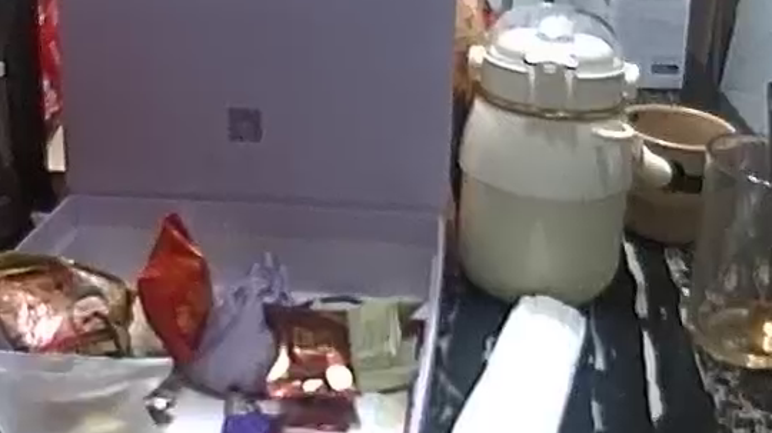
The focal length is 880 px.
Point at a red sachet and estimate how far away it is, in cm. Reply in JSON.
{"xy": [176, 286], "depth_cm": 41.2}
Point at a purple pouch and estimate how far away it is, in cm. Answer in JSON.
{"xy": [240, 329], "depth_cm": 41.9}
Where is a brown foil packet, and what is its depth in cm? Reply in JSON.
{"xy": [47, 307], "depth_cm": 39.5}
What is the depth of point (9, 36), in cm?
48.0
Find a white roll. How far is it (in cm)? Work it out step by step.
Position in the image: (519, 393)
Endpoints: (478, 380), (566, 409)
Apparent span = √((566 − 478)² + (409 − 380)²) = 93 px
Actual span ≈ 4.3 cm
Distance = focal length × actual span / apparent span = 880 × 4.3 / 93 = 40.7 cm
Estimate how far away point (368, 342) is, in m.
0.41
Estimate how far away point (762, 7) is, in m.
0.80
